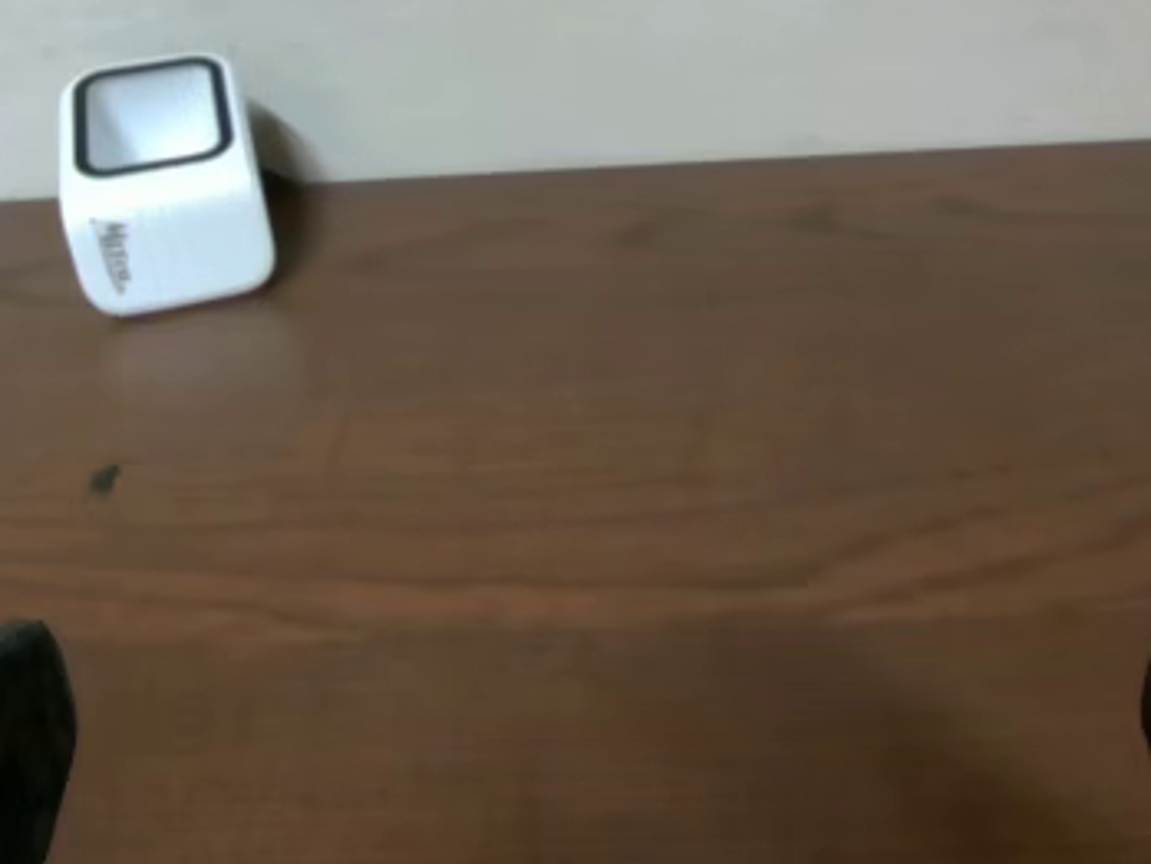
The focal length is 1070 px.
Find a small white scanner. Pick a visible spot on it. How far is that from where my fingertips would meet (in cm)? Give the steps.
Where the fingertips would meet: pixel (585, 708), depth ≈ 9.5 cm
Small white scanner: pixel (169, 232), depth ≈ 47.7 cm
Forward = object depth − fingertip depth = 47.7 − 9.5 = 38.2 cm
Right of the fingertips ≈ -18.6 cm
Down from the fingertips ≈ -7.2 cm
Total distance = √(forward² + right² + down²) = √(38.2² + (-18.6)² + (-7.2)²) = 43.1 cm
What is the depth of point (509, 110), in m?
0.60
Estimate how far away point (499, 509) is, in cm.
37.1
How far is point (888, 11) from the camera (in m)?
0.57
